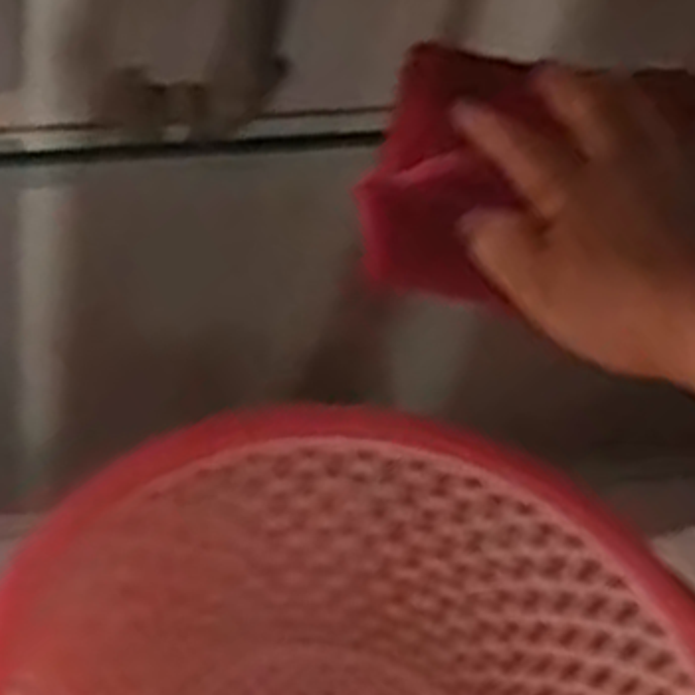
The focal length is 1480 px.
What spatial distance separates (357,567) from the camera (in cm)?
78.1

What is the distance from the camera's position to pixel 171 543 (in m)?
0.73

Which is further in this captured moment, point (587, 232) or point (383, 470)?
point (383, 470)

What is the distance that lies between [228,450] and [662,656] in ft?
0.74

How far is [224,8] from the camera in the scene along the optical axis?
0.64 meters

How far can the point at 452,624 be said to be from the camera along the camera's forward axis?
0.77 metres

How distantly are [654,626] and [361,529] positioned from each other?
15.0 cm

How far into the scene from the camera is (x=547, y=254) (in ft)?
1.80

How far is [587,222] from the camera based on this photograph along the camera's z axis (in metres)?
0.56

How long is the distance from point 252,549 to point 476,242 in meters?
0.27

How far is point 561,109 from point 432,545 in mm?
257

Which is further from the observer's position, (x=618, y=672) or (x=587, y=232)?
(x=618, y=672)

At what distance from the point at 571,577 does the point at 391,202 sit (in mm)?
256

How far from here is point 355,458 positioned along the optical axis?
0.73 m

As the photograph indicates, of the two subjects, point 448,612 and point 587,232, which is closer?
point 587,232

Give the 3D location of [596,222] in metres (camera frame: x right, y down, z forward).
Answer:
(0.089, -0.045, 0.561)

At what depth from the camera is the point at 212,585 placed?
0.76 metres

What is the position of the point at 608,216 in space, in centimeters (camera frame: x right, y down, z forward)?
(9.3, -4.7, 56.0)

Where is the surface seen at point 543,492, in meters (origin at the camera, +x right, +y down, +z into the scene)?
(0.093, 0.070, 0.725)

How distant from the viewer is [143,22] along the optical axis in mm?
633

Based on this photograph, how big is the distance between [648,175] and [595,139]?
0.085 feet
